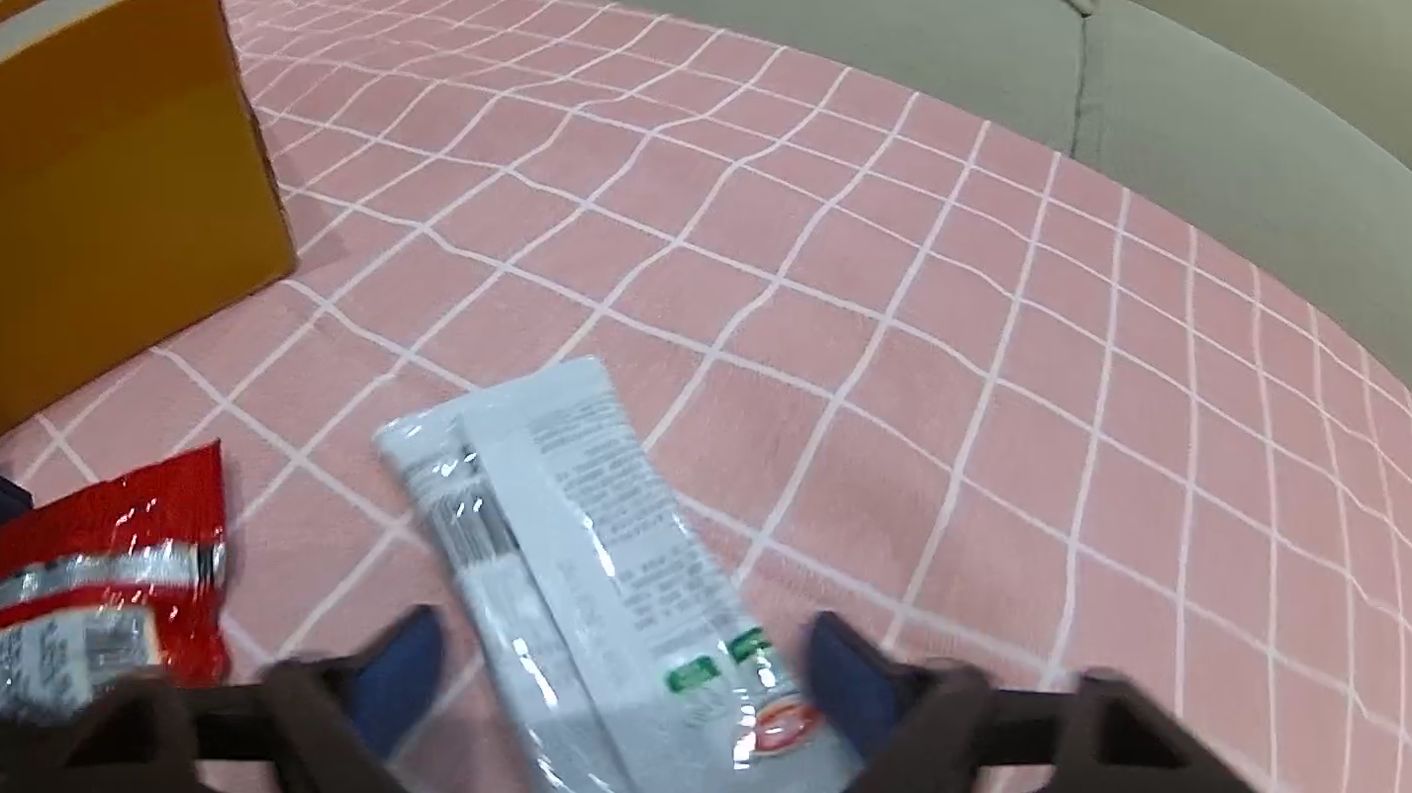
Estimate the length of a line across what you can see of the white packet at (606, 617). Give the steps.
Real span ~ 5.4 cm
Edge pixels: (497, 691), (707, 550)
Apparent span = sqrt((707 - 497)**2 + (691 - 550)**2) = 253 px
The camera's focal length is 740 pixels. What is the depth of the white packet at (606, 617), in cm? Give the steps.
Distance from the camera = focal length * real span / apparent span = 740 * 5.4 / 253 = 15.8 cm
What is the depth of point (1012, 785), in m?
0.125
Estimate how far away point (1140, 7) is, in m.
0.563
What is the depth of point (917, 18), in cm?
41.5
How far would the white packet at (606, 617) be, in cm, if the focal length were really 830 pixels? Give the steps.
Distance from the camera = focal length * real span / apparent span = 830 * 5.4 / 253 = 17.7 cm
